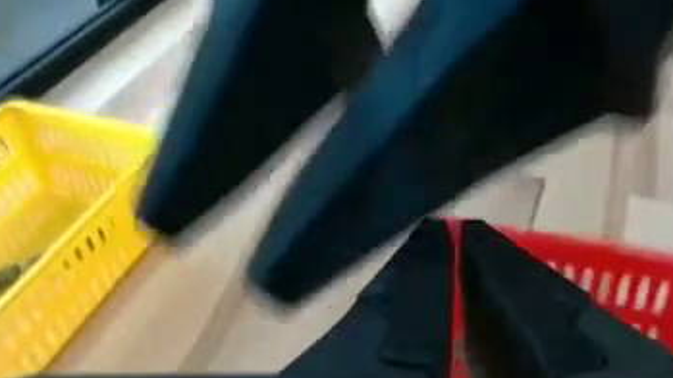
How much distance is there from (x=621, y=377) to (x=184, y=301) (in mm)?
280

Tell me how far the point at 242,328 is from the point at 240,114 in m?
0.201

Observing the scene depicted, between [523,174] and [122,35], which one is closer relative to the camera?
[523,174]

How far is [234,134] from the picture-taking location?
115mm

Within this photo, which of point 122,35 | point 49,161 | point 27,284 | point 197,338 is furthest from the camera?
point 122,35

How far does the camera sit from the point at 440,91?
0.087m

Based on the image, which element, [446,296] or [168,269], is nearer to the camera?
[446,296]

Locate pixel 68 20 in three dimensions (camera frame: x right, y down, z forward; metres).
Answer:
(-1.011, -0.645, 2.427)

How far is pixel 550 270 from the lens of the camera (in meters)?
0.082

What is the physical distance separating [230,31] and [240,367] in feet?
0.675

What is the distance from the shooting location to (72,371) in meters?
0.297

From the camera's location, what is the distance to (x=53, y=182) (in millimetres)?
377

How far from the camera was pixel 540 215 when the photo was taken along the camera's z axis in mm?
317

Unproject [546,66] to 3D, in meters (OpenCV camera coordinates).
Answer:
(0.034, -0.020, 0.098)

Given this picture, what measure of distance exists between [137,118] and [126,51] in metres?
0.095

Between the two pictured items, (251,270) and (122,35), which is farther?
(122,35)

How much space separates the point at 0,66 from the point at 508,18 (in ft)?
8.158

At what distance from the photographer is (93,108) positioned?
1.461 ft

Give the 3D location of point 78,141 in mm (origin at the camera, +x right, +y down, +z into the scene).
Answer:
(-137, -26, 347)

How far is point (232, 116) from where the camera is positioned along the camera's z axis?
0.372 ft

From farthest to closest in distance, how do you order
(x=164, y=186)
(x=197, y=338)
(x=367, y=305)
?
(x=197, y=338) > (x=164, y=186) > (x=367, y=305)

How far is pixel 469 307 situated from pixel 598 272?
0.165 m

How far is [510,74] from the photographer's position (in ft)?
0.308
